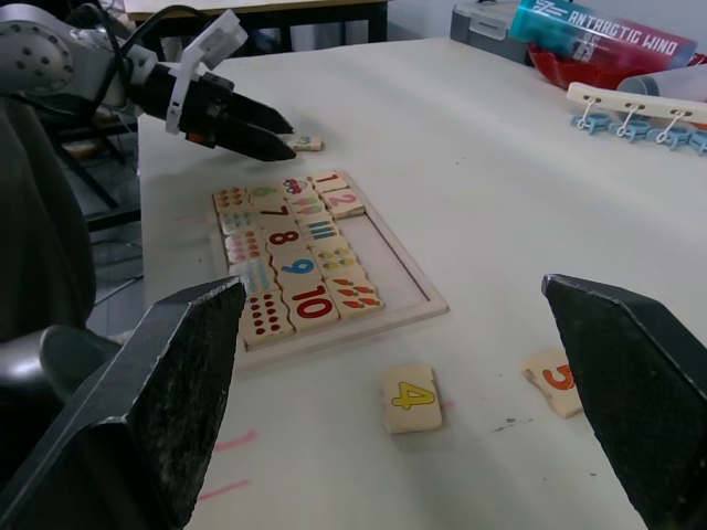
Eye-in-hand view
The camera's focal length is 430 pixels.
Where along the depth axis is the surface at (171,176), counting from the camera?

Measured from the camera, the surface at (171,176) is 40.5 cm away.

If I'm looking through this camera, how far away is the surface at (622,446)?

The surface at (622,446) sits 7.5 cm from the camera.

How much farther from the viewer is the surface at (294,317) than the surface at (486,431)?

From the viewpoint, the surface at (294,317) is farther than the surface at (486,431) by approximately 5.5 cm.

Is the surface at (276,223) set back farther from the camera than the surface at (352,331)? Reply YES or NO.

YES

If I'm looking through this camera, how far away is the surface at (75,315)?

From where the picture was taken, the surface at (75,315) is about 56.0 cm away.

